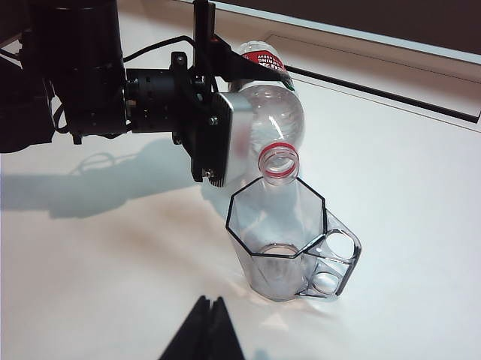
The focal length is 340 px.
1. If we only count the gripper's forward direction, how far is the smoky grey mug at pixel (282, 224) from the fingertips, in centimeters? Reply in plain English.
Looking down the gripper's axis, the fingertips are behind the smoky grey mug at pixel (282, 224) by 20.6 cm.
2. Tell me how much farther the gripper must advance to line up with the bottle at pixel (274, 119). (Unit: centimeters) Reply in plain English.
Measured along the approach axis, the fingertips are short of the bottle at pixel (274, 119) by 19.8 cm.
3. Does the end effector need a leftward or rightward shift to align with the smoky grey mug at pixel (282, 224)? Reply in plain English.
The smoky grey mug at pixel (282, 224) lies to the gripper's right.
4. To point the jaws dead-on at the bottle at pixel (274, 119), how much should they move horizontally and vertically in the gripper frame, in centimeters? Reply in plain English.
Aligning the claw with the bottle at pixel (274, 119) in the gripper's frame takes 2.9 cm right and 2.1 cm down.
